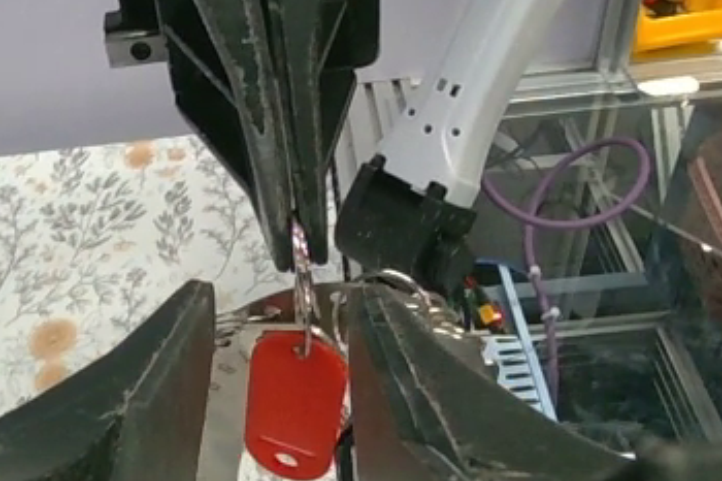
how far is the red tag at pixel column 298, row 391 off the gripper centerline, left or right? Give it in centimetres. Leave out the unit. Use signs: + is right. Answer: 0.4
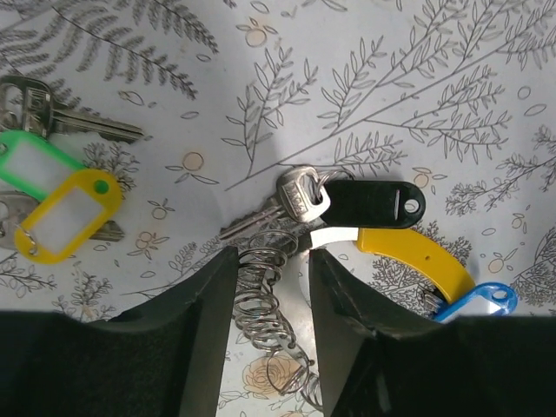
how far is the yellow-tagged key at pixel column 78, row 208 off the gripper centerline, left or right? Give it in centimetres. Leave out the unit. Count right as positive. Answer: -7.8
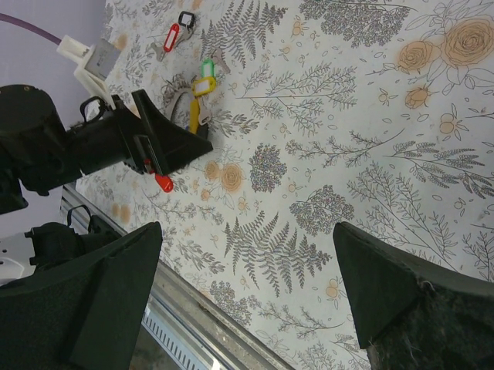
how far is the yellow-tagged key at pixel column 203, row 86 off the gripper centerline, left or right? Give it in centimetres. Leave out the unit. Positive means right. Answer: -6.9
